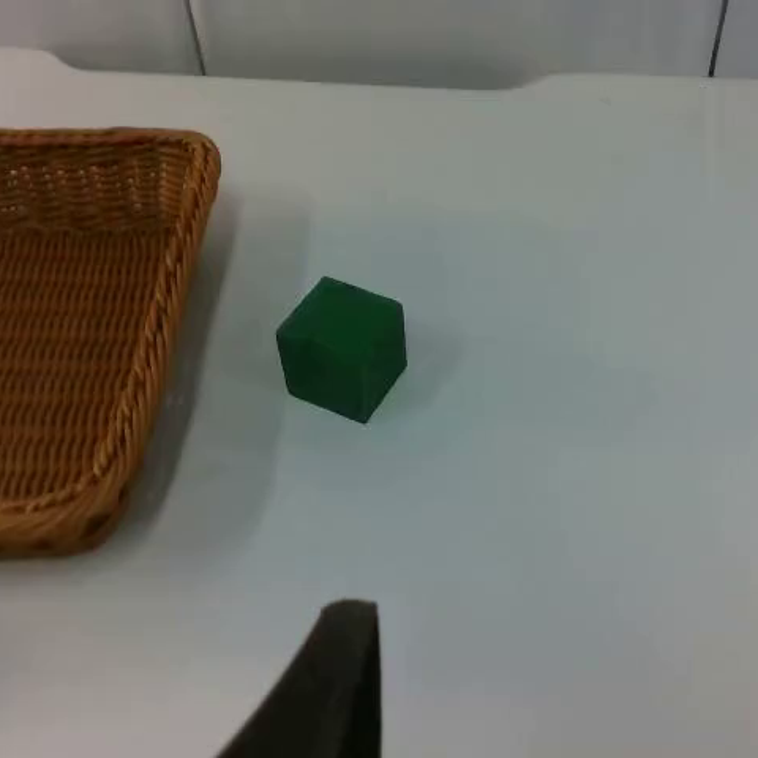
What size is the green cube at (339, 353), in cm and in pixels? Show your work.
Real size ≈ 6.5 cm
Endpoints: (319, 404), (364, 291)
Apparent size = √((364 - 319)² + (404 - 291)²) = 122 px
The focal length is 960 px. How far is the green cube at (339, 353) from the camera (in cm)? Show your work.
Depth = focal length · real size / apparent size = 960 · 6.5 / 122 = 51.1 cm
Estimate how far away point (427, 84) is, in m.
0.756
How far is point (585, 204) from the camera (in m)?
0.626
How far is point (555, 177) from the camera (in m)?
0.647
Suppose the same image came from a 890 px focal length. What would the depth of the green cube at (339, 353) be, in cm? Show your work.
Depth = focal length · real size / apparent size = 890 · 6.5 / 122 = 47.4 cm
